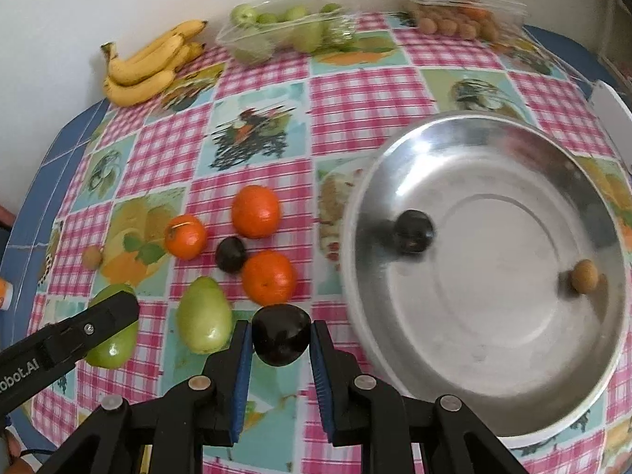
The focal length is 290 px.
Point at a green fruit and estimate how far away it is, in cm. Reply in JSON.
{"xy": [204, 312], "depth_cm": 17.8}
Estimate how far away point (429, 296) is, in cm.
16.5
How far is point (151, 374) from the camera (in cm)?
20.8
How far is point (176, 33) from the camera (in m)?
0.349
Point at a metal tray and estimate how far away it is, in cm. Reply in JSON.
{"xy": [482, 319], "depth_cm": 14.8}
